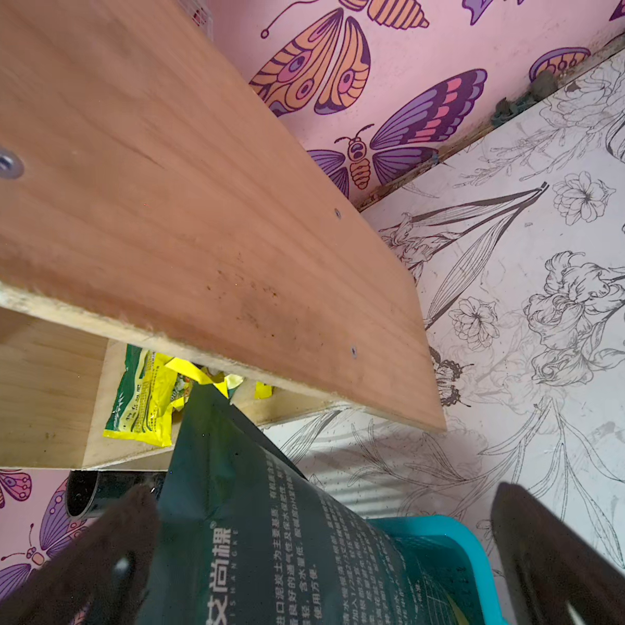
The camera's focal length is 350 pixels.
Suppose you drive the end effector forward by 8.1cm. Would you still come up short of the teal bag seen at (358, 580)? Answer: no
Tell me whether the small crinkled yellow-and-green plastic bag seen at (156, 380) is left or right of the end effector. Answer: left
The teal bag seen at (358, 580) is the target. How far do I shift sideways and vertically to align? Answer: right by 2cm and down by 12cm
